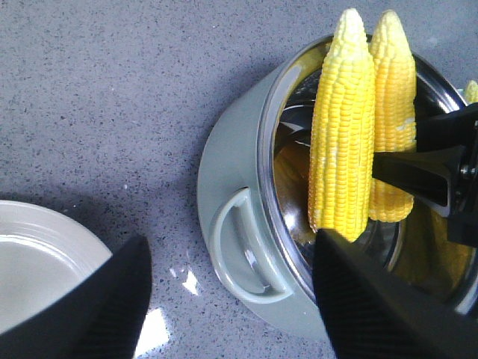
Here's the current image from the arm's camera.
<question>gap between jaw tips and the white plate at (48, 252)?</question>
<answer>0.211 m</answer>
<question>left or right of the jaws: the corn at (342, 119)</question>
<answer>right</answer>
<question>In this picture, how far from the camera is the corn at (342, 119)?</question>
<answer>0.265 m</answer>
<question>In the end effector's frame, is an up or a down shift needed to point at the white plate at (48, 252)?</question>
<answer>down</answer>
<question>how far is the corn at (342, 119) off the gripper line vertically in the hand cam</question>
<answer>up by 0.004 m</answer>
